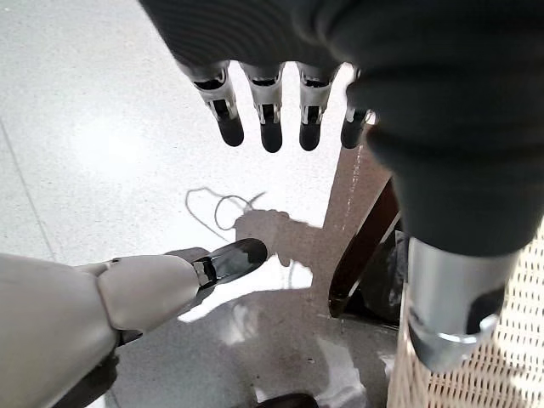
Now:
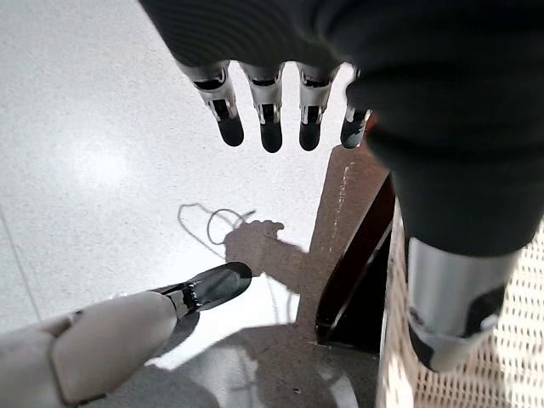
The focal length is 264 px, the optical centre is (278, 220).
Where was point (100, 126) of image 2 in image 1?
[117, 105]
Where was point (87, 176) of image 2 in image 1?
[106, 155]
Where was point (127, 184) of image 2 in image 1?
[145, 163]
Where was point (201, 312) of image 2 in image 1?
[219, 285]
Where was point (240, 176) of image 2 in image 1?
[255, 155]
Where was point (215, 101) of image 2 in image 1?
on the gripper
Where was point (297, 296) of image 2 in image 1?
[311, 272]
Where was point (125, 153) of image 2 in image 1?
[142, 132]
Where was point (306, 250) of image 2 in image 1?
[319, 229]
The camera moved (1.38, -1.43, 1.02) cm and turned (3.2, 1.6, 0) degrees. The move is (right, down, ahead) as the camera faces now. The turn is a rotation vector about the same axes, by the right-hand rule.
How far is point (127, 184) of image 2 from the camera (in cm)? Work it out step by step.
Match in image 1: (145, 163)
Lens distortion: small
Without the rotation = (145, 163) rotated by (-3.2, -1.6, 0) degrees = (137, 178)
Shift in x = 137 - 127 = 10 px
Pixels from centre = 137 - 278 = -141 px
Depth = (focal length * move right - pixels from centre * move ahead) / shift = (264 * 1.38 - (-141) * 1.02) / 10 = (364.32 - (-143.82)) / 10 = 508.14 / 10 = 50.8 cm
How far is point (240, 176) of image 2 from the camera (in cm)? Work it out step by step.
Match in image 1: (255, 155)
Lens distortion: small
Without the rotation = (255, 155) rotated by (-3.2, -1.6, 0) degrees = (248, 170)
Shift in x = 248 - 240 = 8 px, too small to triangulate
Estimated depth ~ 56.5 cm
